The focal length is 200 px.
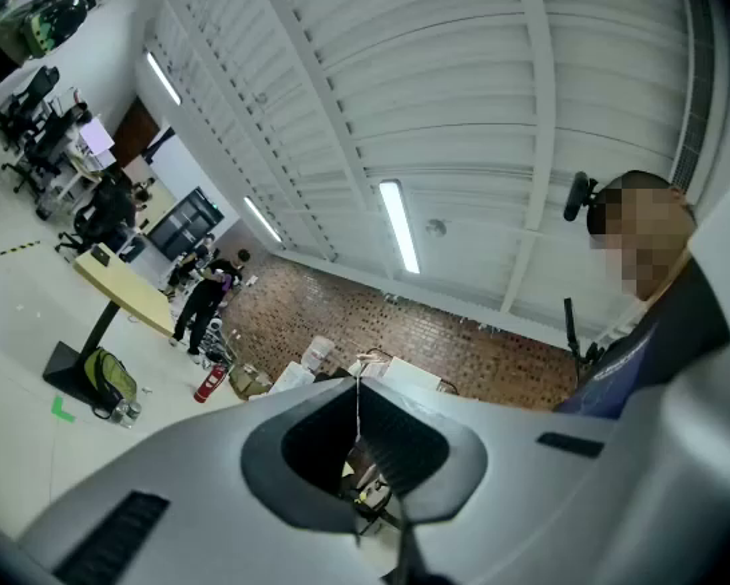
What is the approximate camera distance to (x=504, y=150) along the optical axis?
3.907ft

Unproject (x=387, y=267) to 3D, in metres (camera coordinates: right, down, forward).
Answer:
(0.348, -0.396, 3.138)

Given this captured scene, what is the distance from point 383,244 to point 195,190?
30.200 feet

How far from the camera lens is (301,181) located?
9.206 ft

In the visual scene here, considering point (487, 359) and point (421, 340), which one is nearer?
point (487, 359)

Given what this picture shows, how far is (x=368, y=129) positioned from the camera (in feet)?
5.305

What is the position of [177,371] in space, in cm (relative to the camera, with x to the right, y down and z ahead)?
(-215.7, 97.1, 176.4)

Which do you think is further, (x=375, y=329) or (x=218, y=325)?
(x=218, y=325)

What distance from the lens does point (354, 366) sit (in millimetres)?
2256

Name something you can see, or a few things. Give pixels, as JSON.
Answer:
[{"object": "table", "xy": [123, 281]}]

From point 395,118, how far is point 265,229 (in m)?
4.442

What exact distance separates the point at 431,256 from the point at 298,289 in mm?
2669

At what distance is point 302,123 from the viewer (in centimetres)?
186.8

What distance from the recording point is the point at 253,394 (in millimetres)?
2413

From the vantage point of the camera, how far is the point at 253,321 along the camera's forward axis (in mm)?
3909

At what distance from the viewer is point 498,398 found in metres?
1.907

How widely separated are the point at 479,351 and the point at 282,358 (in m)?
2.886
